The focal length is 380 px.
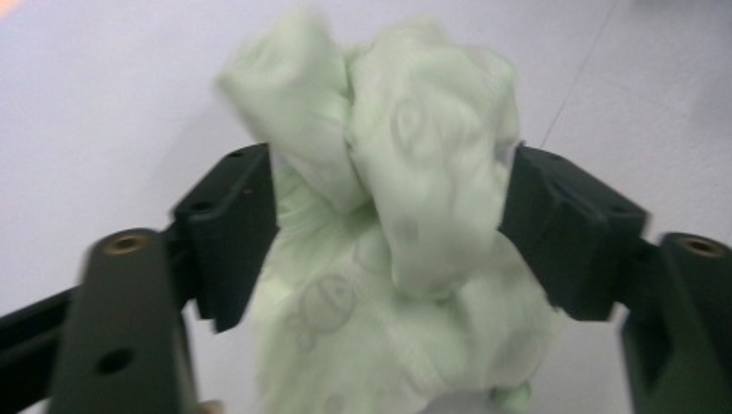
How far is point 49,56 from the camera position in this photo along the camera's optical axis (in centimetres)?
19.9

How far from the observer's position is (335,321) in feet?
0.437

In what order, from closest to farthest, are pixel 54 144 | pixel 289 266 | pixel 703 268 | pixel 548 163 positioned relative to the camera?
pixel 703 268 < pixel 548 163 < pixel 289 266 < pixel 54 144

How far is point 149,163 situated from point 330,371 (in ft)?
0.423

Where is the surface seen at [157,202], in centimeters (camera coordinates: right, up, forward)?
(-9.4, 0.2, 17.0)

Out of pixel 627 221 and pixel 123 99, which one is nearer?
pixel 627 221

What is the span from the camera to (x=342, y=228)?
14.7 centimetres

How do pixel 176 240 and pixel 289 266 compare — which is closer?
pixel 176 240

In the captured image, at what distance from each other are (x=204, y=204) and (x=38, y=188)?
149 mm

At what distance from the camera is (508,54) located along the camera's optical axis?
0.206 metres

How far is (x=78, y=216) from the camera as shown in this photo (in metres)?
0.167

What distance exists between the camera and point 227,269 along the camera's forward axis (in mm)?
81

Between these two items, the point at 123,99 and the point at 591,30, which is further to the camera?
the point at 591,30

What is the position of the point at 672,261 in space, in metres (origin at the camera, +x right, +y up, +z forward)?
(0.056, -0.010, 0.068)

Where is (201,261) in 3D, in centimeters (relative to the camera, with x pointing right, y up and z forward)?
(-3.4, -1.2, 7.8)

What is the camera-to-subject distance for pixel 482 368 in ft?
0.403

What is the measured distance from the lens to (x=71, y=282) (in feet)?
0.511

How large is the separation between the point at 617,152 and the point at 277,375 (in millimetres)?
187

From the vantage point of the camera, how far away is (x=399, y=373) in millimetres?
120

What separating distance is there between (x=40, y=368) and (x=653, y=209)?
22.2cm

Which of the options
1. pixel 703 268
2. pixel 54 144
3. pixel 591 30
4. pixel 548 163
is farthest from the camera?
pixel 591 30

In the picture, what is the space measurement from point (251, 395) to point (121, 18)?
0.214 metres

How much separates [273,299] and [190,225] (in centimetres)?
7.7
